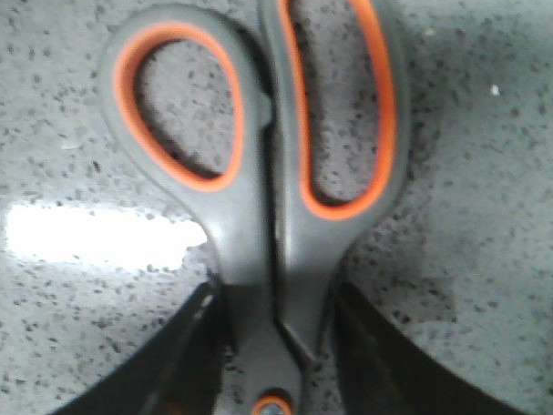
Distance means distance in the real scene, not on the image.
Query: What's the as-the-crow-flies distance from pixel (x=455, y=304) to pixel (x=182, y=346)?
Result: 8.0 centimeters.
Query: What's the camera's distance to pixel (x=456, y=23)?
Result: 12.0 centimeters.
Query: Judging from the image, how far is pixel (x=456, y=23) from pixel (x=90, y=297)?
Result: 12.5 centimeters.
